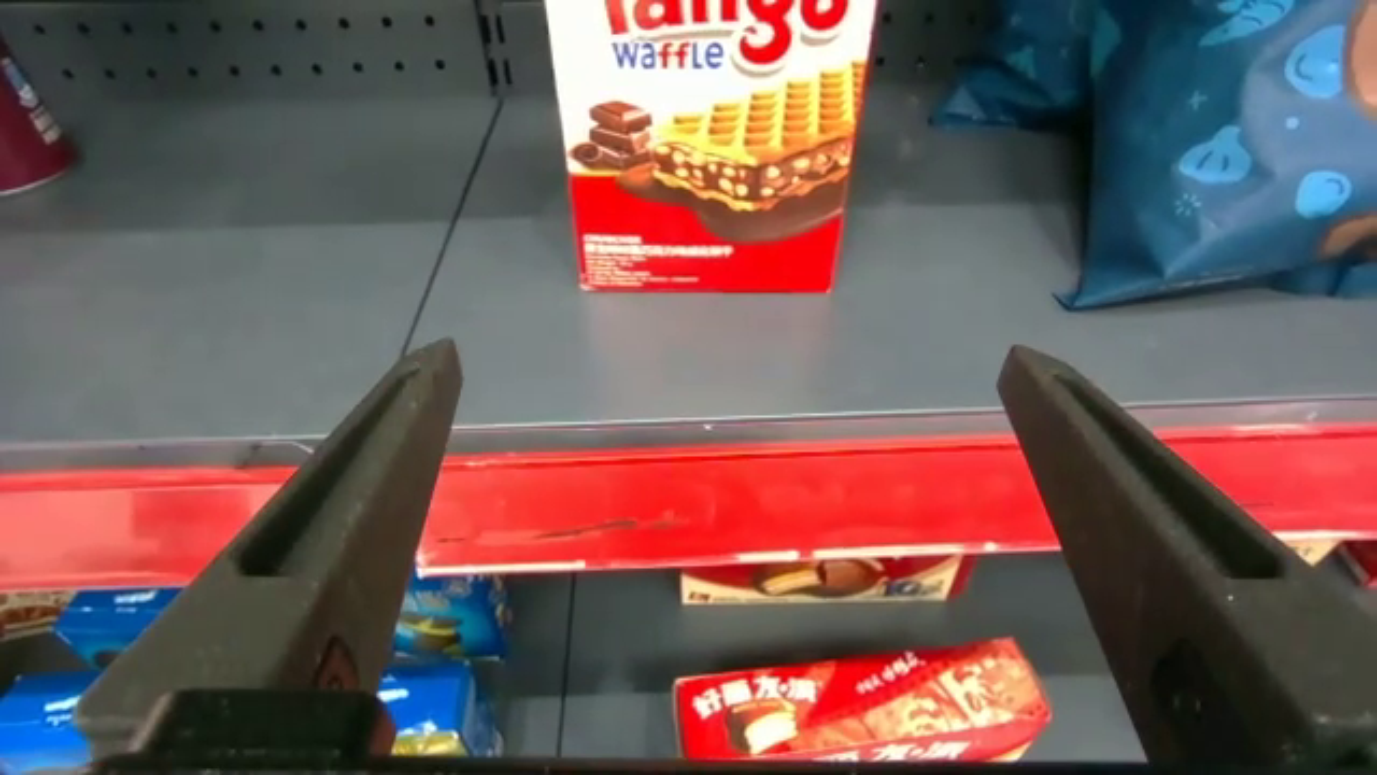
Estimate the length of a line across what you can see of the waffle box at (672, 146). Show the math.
Real span ~ 9.6 cm
Edges: (566, 146), (853, 146)
Span in the image = 853 - 566 = 287 px
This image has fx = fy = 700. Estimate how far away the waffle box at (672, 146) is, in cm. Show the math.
Distance from the camera = focal length * real span / span in the image = 700 * 9.6 / 287 = 23.4 cm
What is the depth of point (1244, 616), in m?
0.071
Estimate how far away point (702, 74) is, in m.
0.219
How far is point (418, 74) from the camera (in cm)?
41.5
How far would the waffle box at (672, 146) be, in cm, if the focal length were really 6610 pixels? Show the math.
Distance from the camera = focal length * real span / span in the image = 6610 * 9.6 / 287 = 221.1 cm
